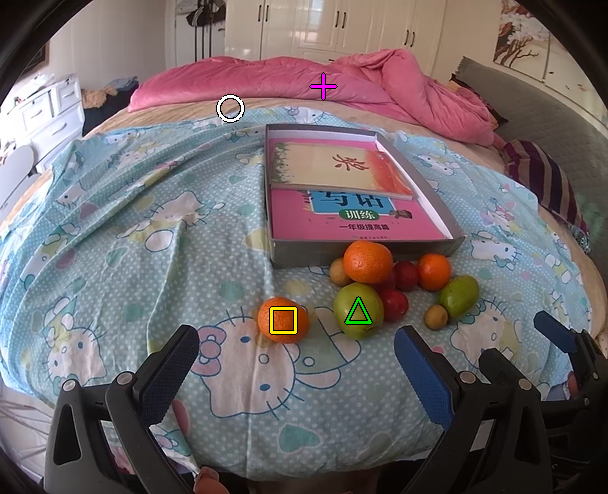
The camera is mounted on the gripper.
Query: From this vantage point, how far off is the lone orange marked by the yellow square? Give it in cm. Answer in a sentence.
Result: The lone orange marked by the yellow square appears at a camera distance of 15.8cm.
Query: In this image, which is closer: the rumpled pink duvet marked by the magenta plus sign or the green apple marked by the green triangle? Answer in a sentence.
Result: Comparing the rumpled pink duvet marked by the magenta plus sign and the green apple marked by the green triangle, the smaller distance from the camera belongs to the green apple.
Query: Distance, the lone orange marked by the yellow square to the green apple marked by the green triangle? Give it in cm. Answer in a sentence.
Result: The segment joining the lone orange marked by the yellow square and the green apple marked by the green triangle has a length of 5.5cm.
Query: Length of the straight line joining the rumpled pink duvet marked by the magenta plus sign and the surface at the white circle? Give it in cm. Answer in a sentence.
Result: The distance of the rumpled pink duvet marked by the magenta plus sign from the surface at the white circle is about 33.5cm.
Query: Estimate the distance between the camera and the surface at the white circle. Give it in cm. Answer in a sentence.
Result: Relative to the camera, the surface at the white circle sits at a depth of 50.3cm.
